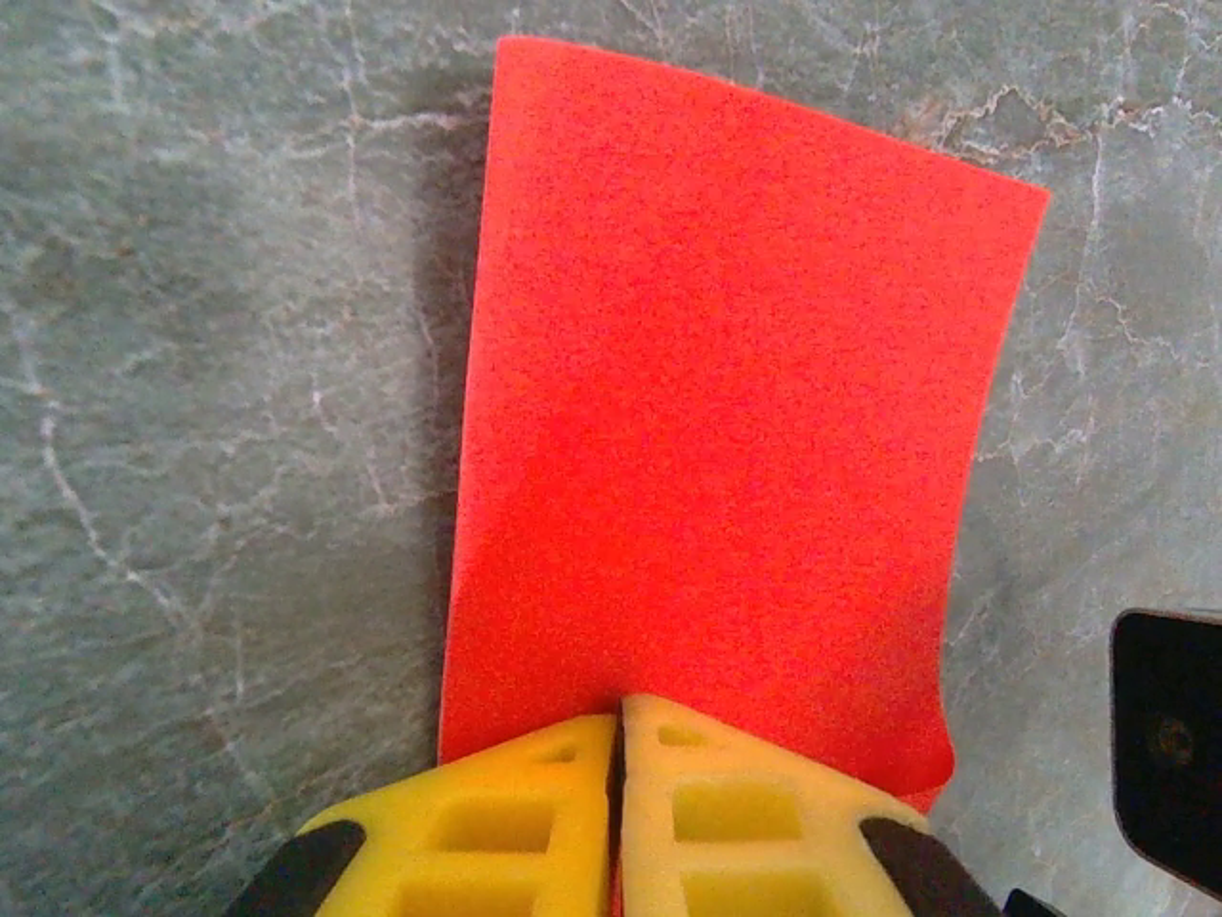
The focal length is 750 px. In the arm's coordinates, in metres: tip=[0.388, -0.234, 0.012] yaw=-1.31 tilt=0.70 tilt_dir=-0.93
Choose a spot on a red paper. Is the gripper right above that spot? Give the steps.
Red paper: at (745, 297)
Going straight down, the gripper lands at: (611, 738)
Error right in the image ~ 0.018 m
Error up in the image ~ 0.053 m
Image right, in the arm's axes = (cos(yaw), sin(yaw)) = (cos(-1.31), sin(-1.31)) = (0.258, -0.966)
Image up, in the arm's axes = (-sin(yaw), cos(yaw)) = (0.966, 0.258)
Move = error right * image right + error up * image up = 0.018 * (0.258, -0.966) + 0.053 * (0.966, 0.258) = (0.056, -0.004) m
Target = tip + move = (0.388, -0.234) + (0.056, -0.004) = (0.444, -0.238) m
Distance to move = sqrt(0.056**2 + (-0.004)**2) = 0.056 m
Lined up (within 0.02 m)? 0.056 >= 0.02, so no
